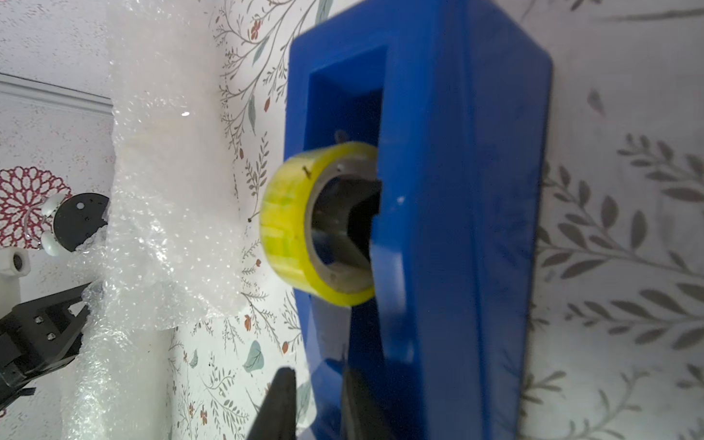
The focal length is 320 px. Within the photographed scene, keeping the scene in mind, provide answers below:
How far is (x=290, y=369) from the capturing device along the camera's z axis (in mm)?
93

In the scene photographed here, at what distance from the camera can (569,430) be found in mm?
110

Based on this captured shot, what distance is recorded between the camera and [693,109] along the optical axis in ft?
0.302

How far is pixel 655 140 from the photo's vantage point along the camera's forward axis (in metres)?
0.097

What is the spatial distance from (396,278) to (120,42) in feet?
0.937

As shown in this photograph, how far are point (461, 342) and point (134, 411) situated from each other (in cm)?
40.8

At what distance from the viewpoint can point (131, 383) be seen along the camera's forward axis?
33.9 cm

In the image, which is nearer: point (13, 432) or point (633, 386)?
point (633, 386)

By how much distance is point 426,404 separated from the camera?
83 mm

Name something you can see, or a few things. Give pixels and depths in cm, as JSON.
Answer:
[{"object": "yellow tape roll", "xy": [301, 226], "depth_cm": 7.8}, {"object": "blue tape dispenser", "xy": [461, 171], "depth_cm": 7.7}]

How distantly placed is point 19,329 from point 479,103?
1.482ft

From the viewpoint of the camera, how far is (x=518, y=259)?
0.343 feet

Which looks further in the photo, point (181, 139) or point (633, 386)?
point (181, 139)

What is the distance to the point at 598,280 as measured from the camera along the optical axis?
10.5cm

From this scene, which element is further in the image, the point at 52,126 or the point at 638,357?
the point at 52,126

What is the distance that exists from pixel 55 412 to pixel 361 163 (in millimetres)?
998

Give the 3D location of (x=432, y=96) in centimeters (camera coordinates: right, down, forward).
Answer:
(1.7, -2.5, 7.0)

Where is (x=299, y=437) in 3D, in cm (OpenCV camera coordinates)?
(-2.0, 7.3, 11.9)
